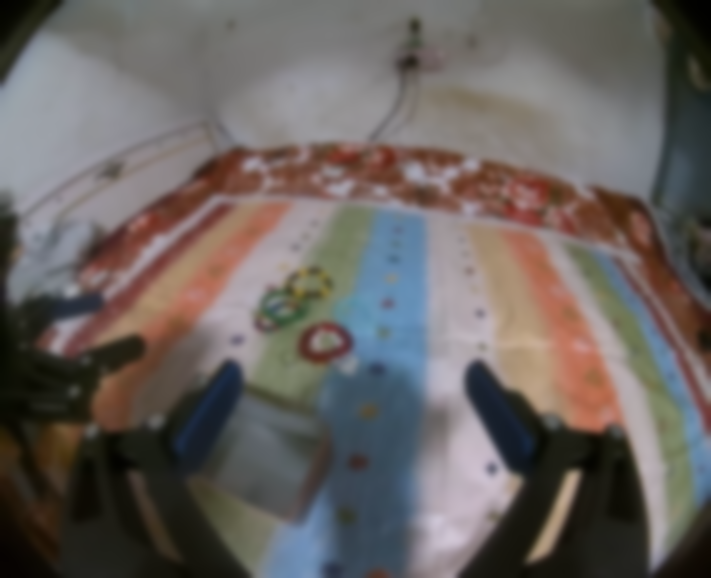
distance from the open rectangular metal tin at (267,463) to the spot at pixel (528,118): 119 centimetres
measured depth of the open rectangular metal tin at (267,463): 22 centimetres
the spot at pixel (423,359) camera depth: 32 centimetres
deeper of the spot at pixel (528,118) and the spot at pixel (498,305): the spot at pixel (528,118)
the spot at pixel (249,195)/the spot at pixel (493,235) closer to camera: the spot at pixel (493,235)
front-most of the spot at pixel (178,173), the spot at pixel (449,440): the spot at pixel (449,440)
